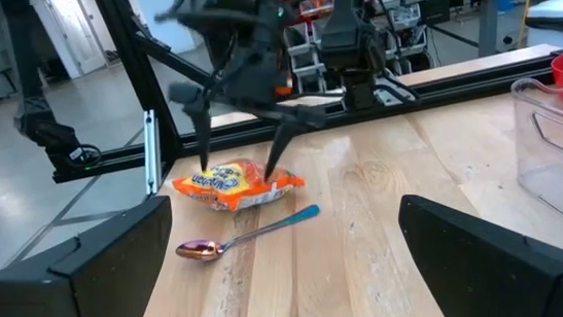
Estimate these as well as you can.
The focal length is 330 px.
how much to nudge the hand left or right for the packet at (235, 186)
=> 3.2 cm to the left, more or less.
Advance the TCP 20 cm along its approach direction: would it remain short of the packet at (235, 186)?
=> Yep.
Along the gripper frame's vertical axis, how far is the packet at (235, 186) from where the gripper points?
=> It's 12.7 cm down in the gripper's frame.
